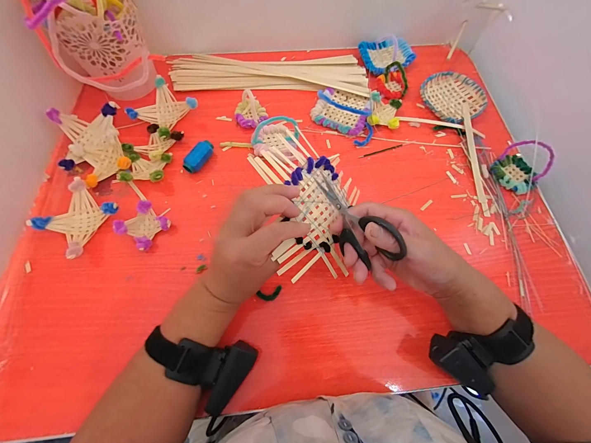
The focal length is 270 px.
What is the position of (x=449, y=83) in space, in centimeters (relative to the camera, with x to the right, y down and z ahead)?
(28.4, -25.6, 49.4)

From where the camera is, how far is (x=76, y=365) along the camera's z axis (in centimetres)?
31.0

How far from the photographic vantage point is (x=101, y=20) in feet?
1.160

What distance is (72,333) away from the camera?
0.323 metres

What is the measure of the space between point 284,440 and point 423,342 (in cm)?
20.8

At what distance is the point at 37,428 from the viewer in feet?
0.941

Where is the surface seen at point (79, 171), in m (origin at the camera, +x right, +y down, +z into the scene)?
(-0.334, -0.077, 0.413)

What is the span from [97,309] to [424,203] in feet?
1.554

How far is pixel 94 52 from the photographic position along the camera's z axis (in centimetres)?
38.0

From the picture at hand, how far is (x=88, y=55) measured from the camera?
15.07 inches

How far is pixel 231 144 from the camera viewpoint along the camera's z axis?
434 mm

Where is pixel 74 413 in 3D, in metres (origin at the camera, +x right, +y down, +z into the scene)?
(-0.241, 0.209, 0.292)

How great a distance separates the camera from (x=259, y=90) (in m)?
0.485

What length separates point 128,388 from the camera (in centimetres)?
24.5

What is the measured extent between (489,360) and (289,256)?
0.237 metres

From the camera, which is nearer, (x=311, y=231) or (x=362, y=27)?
(x=311, y=231)

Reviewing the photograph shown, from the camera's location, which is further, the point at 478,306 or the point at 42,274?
the point at 42,274

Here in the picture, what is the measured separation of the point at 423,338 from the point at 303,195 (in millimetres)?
234

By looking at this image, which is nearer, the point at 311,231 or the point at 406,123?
the point at 311,231

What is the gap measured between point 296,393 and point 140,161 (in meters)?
0.393

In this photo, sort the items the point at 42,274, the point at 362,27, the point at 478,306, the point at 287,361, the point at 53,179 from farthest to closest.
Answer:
the point at 362,27 → the point at 53,179 → the point at 42,274 → the point at 287,361 → the point at 478,306

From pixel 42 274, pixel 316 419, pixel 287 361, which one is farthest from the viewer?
pixel 42 274

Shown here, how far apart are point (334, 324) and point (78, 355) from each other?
0.306 meters
